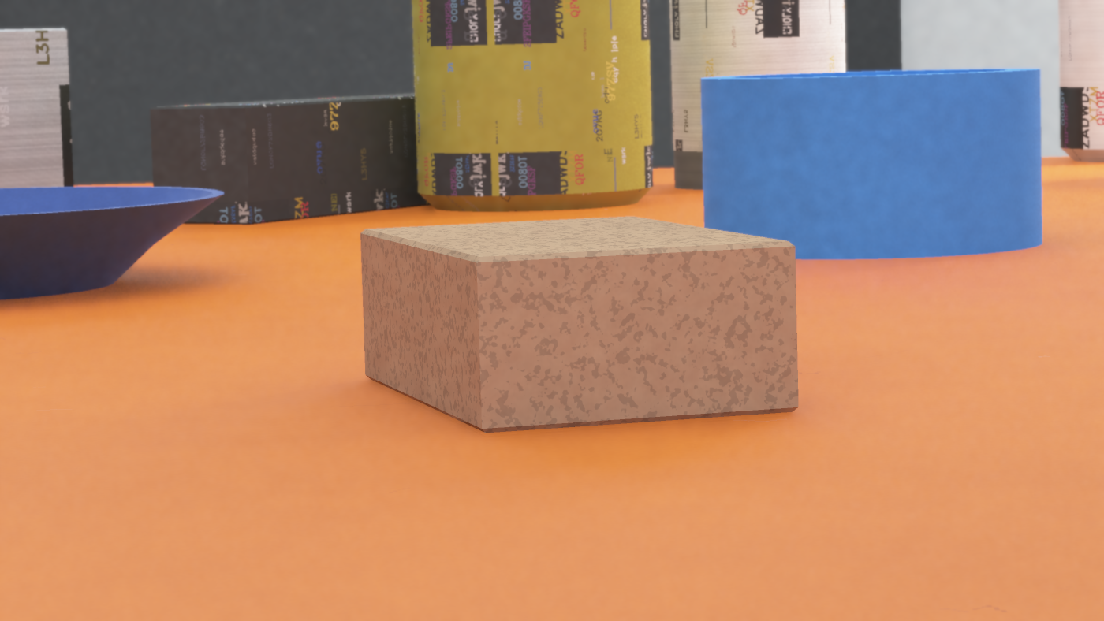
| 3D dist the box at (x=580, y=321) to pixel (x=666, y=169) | 87.1 cm |
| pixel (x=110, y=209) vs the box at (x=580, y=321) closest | The box at (x=580, y=321) |
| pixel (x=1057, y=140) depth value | 335.1 cm |
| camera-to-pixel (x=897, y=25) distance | 330.1 cm |
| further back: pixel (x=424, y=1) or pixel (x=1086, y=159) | Pixel (x=1086, y=159) |
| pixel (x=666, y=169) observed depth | 131.0 cm |
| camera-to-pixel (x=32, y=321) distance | 64.8 cm |
